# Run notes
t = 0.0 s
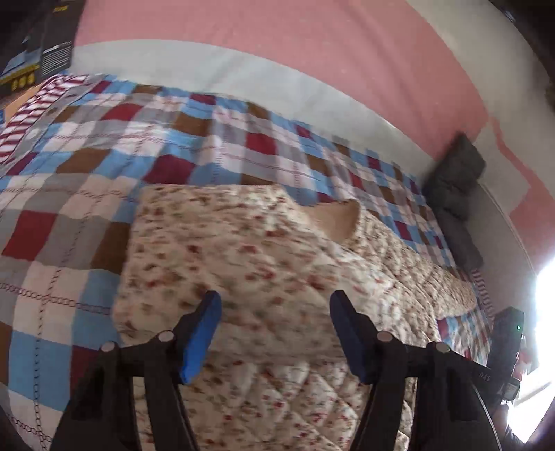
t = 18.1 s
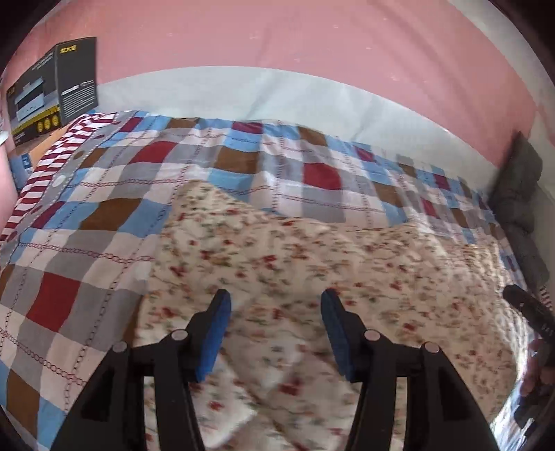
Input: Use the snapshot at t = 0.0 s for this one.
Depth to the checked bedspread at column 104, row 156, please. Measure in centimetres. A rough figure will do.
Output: 24 cm
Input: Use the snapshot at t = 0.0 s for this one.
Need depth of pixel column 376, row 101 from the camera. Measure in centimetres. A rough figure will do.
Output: 56 cm
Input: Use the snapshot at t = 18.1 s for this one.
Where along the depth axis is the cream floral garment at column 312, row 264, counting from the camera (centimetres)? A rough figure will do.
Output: 15 cm
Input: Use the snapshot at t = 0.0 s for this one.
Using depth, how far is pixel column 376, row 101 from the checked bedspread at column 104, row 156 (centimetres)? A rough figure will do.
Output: 77 cm
